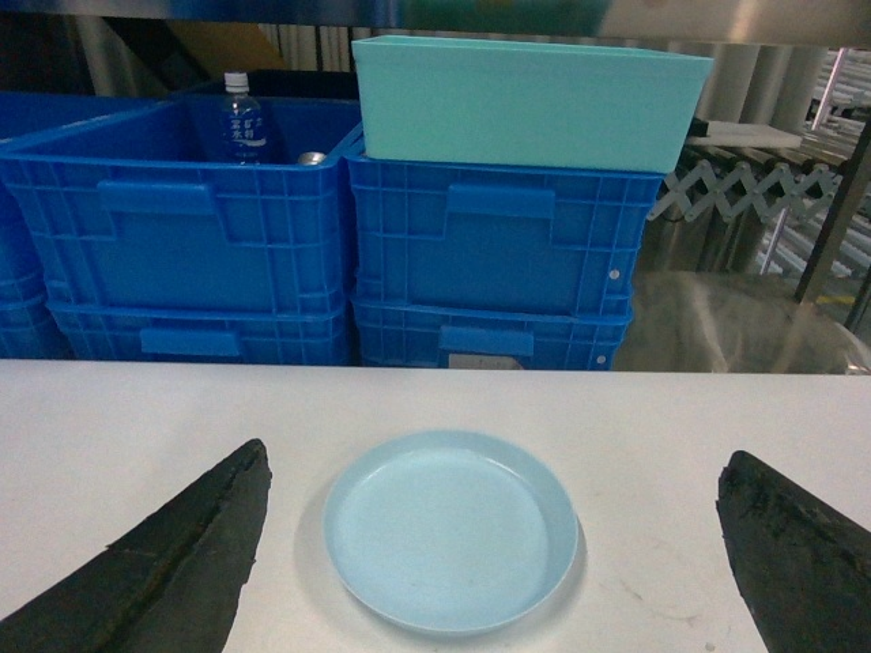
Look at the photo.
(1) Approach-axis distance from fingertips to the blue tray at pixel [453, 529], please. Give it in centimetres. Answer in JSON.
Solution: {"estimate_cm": 20.5}
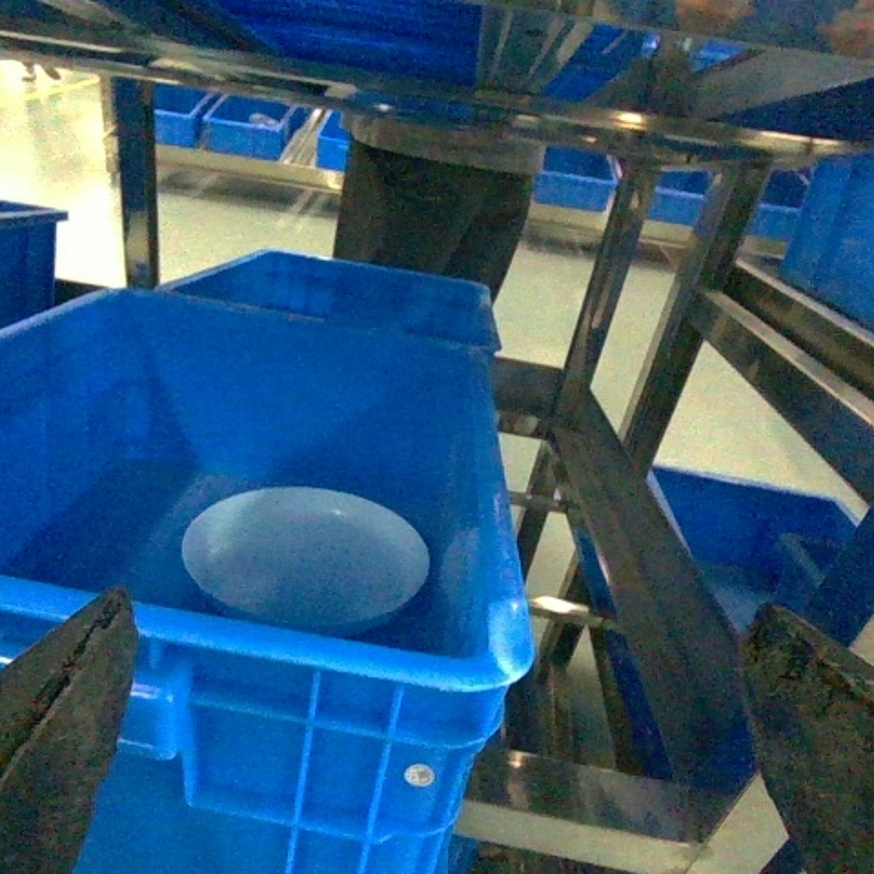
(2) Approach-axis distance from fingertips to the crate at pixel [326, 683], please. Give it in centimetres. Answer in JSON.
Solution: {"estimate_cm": 8.9}
